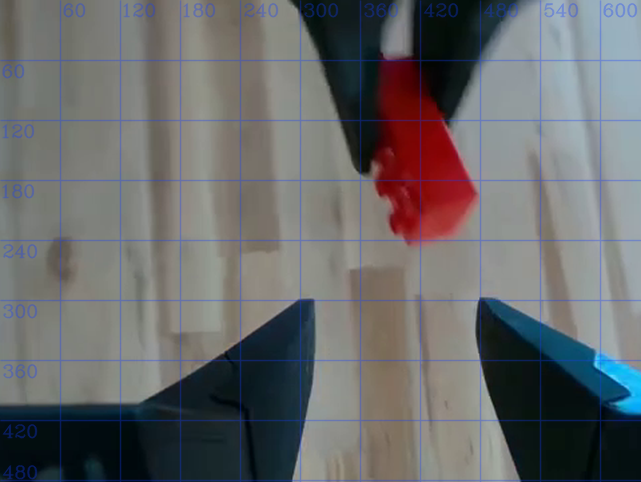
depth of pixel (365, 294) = 291 mm.
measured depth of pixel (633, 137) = 286 mm.
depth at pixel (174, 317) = 299 mm.
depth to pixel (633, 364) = 276 mm.
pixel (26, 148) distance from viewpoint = 314 mm.
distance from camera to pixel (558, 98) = 292 mm.
